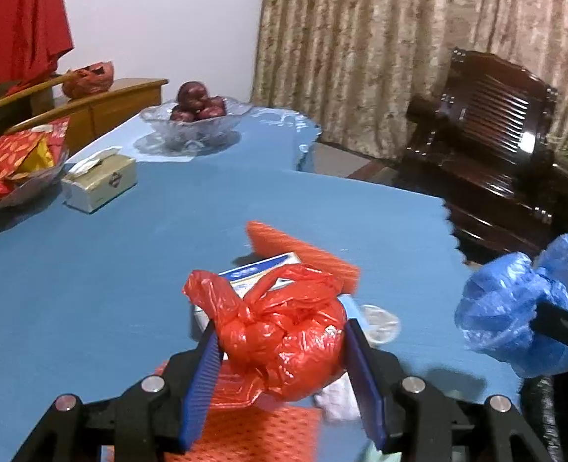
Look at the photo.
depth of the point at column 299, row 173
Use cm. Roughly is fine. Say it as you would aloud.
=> Fifty-six centimetres.
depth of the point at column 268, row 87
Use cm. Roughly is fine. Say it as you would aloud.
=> Two hundred forty-one centimetres.
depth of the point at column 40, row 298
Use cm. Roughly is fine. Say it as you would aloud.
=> Twenty-eight centimetres.
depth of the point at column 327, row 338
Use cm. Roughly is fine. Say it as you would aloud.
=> Eleven centimetres.
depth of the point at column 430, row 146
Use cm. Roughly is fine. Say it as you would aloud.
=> One hundred twenty-six centimetres.
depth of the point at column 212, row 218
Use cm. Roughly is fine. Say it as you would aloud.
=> Forty-four centimetres.
